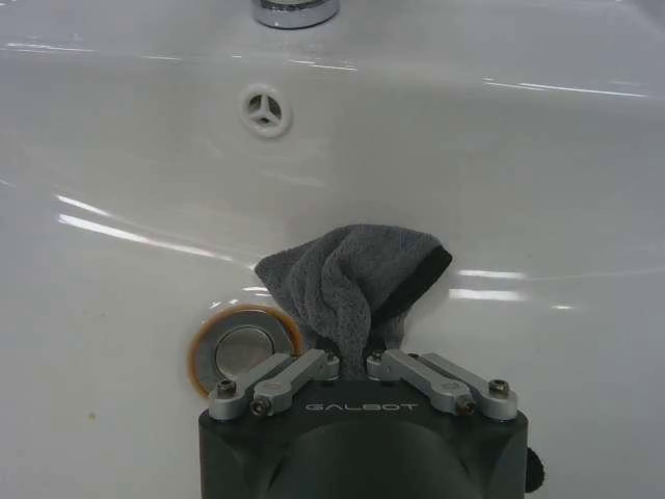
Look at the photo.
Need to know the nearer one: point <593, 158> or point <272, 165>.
point <593, 158>
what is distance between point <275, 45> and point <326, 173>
73 mm
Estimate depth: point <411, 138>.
214 mm
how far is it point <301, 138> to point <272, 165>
26 mm
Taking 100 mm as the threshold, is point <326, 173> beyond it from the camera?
yes
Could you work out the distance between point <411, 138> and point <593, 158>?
89 mm
